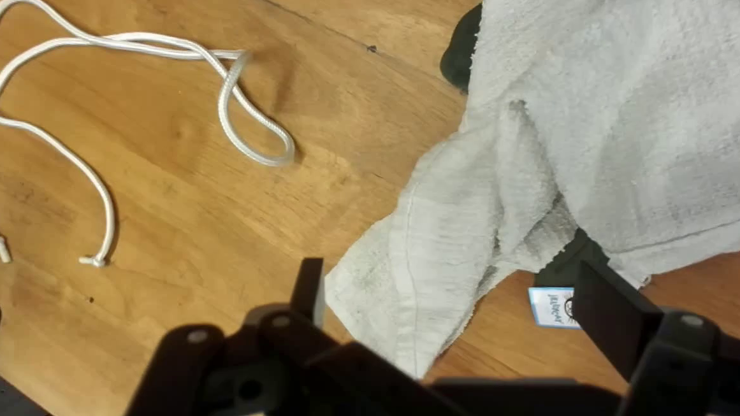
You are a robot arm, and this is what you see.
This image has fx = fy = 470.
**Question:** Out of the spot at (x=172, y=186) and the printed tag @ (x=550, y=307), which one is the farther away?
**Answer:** The spot at (x=172, y=186)

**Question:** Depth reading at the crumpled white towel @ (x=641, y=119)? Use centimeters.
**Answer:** 20.4 cm

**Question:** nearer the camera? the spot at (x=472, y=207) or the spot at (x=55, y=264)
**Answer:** The spot at (x=472, y=207)

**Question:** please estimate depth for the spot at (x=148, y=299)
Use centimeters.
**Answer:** 40.6 cm

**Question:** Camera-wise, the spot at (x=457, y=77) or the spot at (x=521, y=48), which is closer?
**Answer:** The spot at (x=521, y=48)

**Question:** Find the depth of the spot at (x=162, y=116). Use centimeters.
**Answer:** 36.8 cm

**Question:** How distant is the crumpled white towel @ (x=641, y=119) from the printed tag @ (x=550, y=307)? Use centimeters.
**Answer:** 13.7 cm

